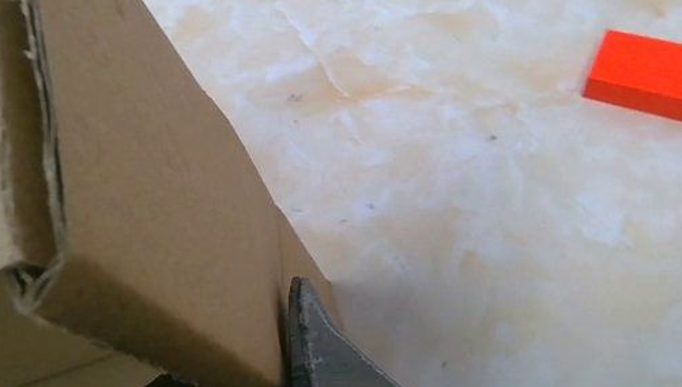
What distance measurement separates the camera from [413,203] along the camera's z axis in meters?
0.23

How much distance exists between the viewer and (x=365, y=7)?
282 millimetres

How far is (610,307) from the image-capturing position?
19.8 centimetres

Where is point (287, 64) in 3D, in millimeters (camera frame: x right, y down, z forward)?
(-25, -60, 276)

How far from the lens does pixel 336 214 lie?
233 mm

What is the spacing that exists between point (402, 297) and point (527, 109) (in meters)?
0.09

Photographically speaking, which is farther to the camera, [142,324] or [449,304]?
[449,304]

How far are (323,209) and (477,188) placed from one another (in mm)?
60

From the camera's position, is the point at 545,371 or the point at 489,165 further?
the point at 489,165

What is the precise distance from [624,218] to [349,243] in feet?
0.32

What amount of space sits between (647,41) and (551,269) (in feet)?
0.31

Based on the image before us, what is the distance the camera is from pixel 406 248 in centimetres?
22.1

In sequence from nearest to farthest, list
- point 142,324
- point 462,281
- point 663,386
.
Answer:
point 142,324 < point 663,386 < point 462,281

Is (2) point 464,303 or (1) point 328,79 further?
(1) point 328,79

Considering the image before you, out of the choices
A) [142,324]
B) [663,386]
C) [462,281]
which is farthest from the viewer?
[462,281]

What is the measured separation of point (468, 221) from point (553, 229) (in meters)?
0.03

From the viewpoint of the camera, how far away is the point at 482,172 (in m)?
0.23

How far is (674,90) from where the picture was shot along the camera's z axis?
0.713 feet

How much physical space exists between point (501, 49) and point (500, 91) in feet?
0.07

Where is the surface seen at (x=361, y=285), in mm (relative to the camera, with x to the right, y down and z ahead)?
(7, 34, 217)

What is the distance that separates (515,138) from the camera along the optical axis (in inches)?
9.21

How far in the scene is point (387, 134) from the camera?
0.25 metres

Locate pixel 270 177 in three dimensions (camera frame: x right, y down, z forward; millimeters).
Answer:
(-30, -6, 248)
